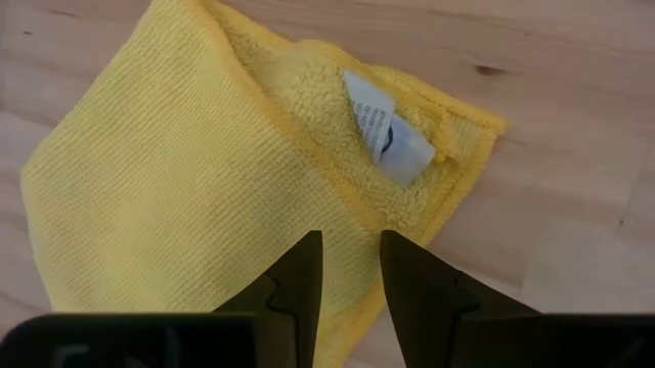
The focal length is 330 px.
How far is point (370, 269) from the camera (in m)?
0.122
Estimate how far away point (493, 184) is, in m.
0.120
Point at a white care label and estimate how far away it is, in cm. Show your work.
Location: (387, 130)
Edges: (345, 85), (419, 173)
Size in the image = sqrt((419 - 345)^2 + (173 - 85)^2) = 115 px
Physical size ≈ 3.9 cm
Depth = focal length * physical size / size in the image = 330 * 3.9 / 115 = 11.2 cm
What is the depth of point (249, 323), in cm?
3.5
